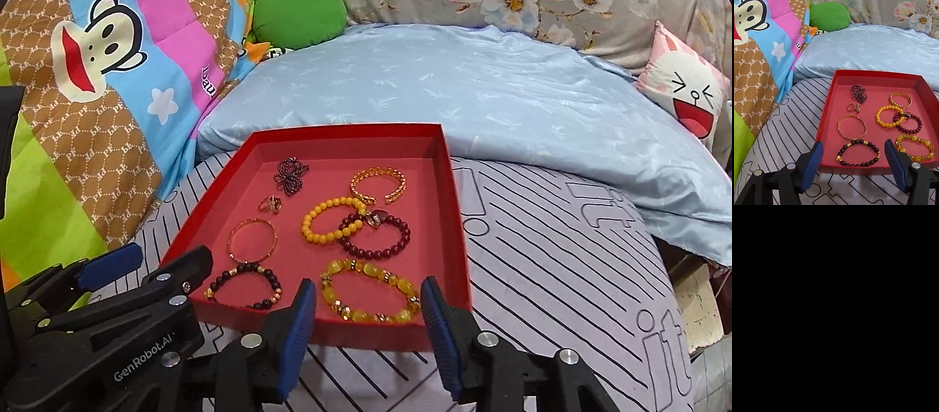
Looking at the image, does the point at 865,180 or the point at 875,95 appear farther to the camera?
the point at 875,95

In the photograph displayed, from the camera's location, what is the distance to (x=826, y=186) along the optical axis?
158mm

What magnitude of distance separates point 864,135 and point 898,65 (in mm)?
275

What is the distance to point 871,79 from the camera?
0.312 m

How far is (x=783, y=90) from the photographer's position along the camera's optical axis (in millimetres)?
361

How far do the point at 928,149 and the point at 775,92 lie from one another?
38.6 centimetres

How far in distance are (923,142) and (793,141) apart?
0.253m

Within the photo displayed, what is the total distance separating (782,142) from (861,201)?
0.180 metres

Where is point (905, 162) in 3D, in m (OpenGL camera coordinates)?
(0.049, -0.043, -0.070)

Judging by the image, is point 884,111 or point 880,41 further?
point 880,41

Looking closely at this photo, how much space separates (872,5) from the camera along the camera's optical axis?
2.383ft

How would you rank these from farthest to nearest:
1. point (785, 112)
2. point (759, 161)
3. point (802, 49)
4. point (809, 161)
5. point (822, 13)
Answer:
1. point (822, 13)
2. point (802, 49)
3. point (785, 112)
4. point (759, 161)
5. point (809, 161)

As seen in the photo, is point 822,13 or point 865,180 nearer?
point 865,180

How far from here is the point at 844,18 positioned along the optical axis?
79.3 centimetres

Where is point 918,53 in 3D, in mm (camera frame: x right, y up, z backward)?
(366, 234, -439)

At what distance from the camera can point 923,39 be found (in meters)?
0.657

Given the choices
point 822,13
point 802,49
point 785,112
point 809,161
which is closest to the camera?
point 809,161

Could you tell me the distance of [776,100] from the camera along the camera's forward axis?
12.65 inches

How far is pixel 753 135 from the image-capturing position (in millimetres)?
233

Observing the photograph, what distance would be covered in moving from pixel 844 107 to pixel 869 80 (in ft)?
0.342

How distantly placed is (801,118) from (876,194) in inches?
8.30

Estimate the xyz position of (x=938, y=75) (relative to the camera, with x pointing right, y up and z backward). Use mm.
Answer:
(346, 102, -307)

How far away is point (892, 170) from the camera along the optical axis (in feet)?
0.264
